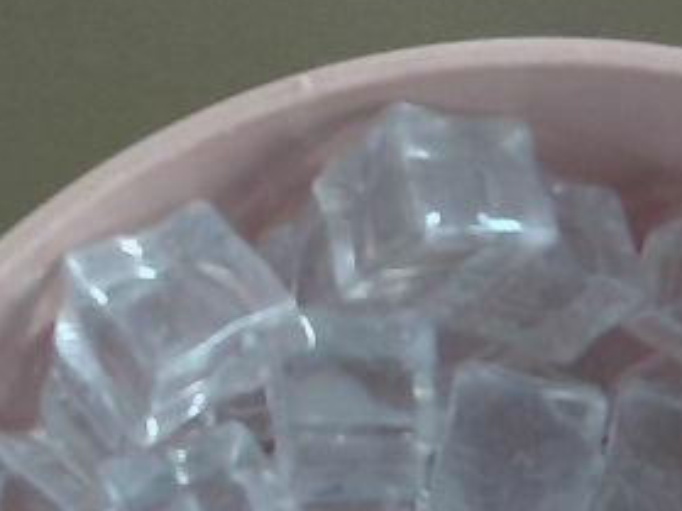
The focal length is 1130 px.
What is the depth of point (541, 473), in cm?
15.7
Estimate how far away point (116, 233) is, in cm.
14.6
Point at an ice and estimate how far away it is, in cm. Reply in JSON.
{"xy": [514, 477], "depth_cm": 15.7}
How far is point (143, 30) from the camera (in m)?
0.24
